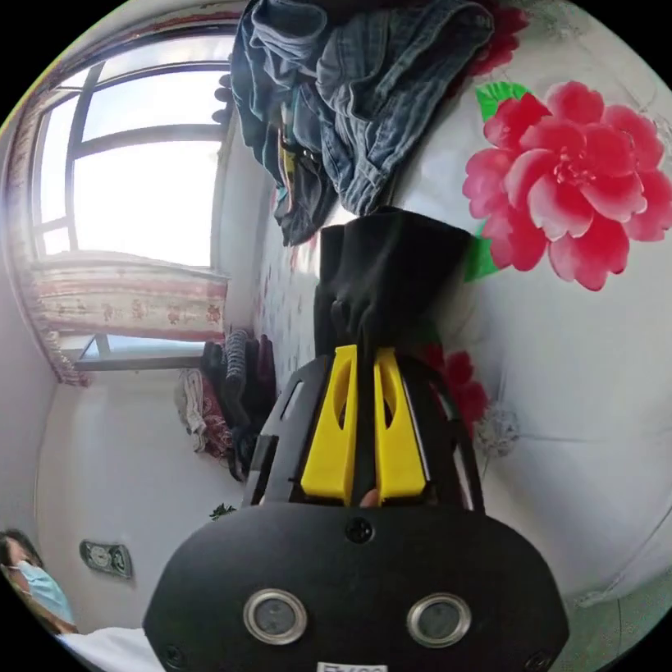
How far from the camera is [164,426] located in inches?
63.31

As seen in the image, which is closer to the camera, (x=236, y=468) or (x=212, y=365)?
(x=212, y=365)

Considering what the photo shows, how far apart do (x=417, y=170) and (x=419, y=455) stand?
0.228 meters

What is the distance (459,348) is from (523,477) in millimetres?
92

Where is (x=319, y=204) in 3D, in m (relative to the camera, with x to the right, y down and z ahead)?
(-0.034, -0.248, 0.402)

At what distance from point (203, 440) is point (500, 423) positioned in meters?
1.983

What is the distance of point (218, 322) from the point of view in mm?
1839

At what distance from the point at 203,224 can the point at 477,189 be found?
6.749ft

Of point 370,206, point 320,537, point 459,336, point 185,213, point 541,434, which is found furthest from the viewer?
point 185,213

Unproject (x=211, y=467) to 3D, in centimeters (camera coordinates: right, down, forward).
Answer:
(-103.9, 104.3, 155.0)

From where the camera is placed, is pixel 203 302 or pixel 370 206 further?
pixel 203 302

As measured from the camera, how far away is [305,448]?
0.069 meters

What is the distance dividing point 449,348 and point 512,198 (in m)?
0.108

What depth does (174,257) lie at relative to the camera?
162.7 cm

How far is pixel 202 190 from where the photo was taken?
57.91 inches

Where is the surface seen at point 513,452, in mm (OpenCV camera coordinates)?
(102, 66, 98)

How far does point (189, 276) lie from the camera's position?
1602 millimetres

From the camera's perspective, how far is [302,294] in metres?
0.547

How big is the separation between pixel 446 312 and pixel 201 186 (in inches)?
82.25

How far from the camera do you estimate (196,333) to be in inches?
69.21

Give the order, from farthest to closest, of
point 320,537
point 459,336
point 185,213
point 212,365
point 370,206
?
point 185,213 → point 212,365 → point 370,206 → point 459,336 → point 320,537

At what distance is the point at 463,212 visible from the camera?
136 mm
